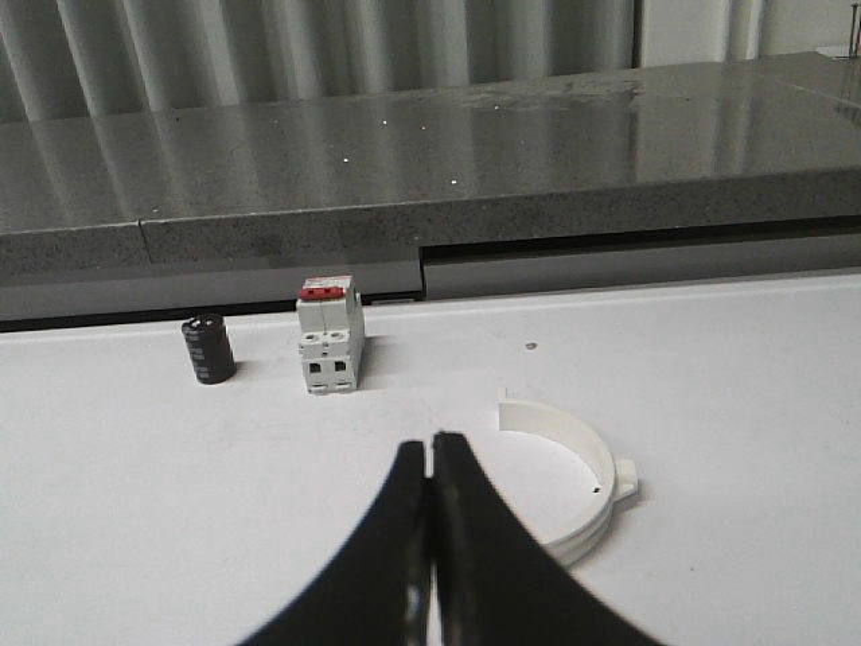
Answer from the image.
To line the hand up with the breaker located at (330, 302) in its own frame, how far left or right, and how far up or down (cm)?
7.2 cm to the left and 8.8 cm down
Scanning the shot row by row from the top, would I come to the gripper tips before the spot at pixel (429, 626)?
yes
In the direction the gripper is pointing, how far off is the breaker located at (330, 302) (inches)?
13.2 in
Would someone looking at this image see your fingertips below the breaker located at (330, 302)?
yes
